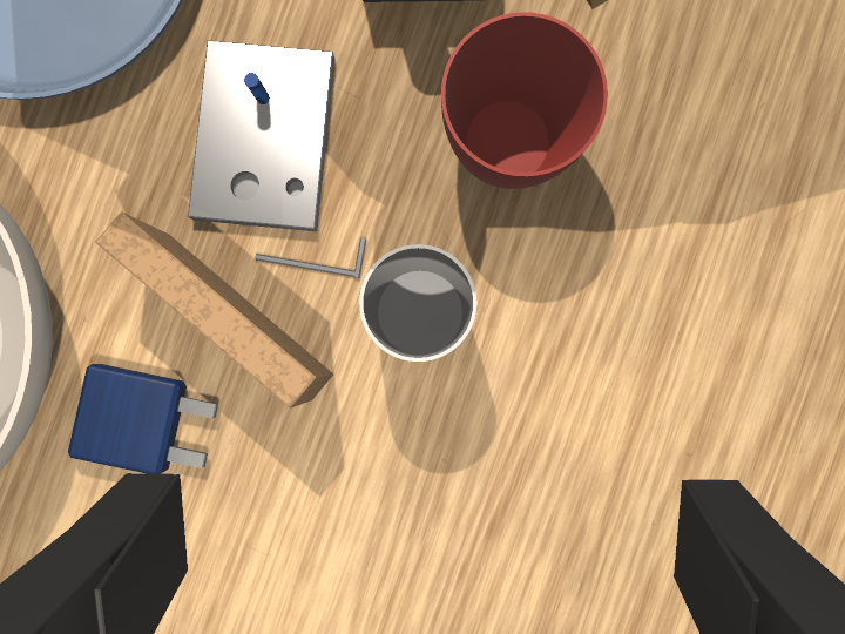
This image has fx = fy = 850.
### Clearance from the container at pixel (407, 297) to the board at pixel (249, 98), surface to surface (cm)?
Around 3.9 cm

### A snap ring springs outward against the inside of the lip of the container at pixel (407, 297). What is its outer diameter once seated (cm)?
Around 4.0 cm

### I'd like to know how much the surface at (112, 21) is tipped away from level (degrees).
Around 0 deg

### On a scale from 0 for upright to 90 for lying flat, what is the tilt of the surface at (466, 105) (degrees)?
Around 14 deg

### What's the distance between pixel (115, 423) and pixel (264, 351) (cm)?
Around 9.2 cm

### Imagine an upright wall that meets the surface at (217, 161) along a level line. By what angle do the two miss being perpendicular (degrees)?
Around 0 deg

